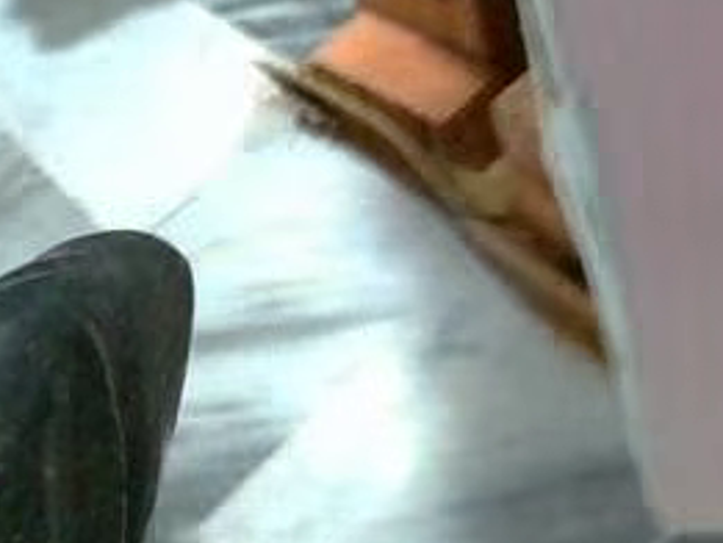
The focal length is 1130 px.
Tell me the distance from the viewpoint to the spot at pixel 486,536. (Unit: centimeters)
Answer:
86.0 cm
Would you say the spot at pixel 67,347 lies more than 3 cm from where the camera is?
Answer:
yes
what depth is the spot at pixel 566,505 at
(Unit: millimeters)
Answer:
853 mm
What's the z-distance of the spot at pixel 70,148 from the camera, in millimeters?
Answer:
1273 mm
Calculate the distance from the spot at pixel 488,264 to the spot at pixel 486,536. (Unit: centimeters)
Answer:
24.8 cm
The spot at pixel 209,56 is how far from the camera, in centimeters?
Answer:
129.5 cm
